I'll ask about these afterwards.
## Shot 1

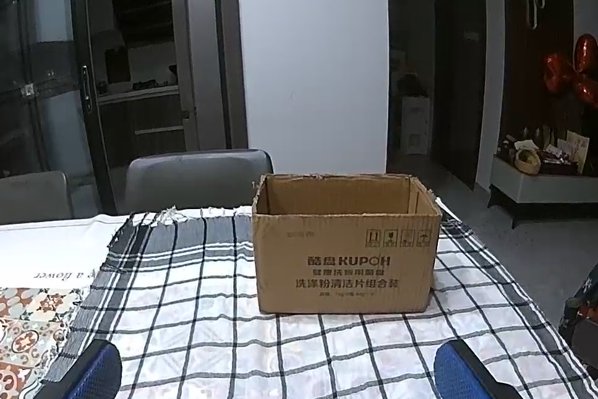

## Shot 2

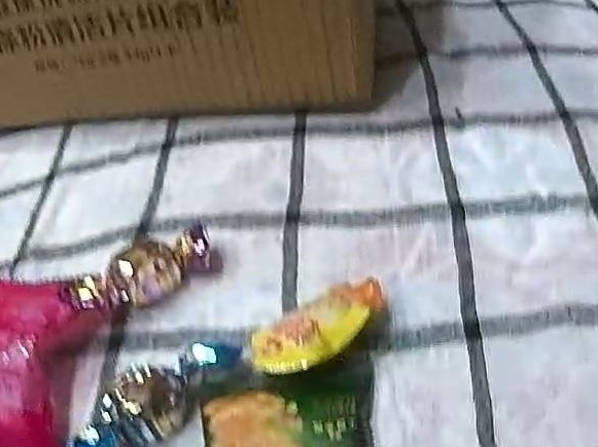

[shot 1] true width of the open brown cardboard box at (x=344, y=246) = 22.9cm
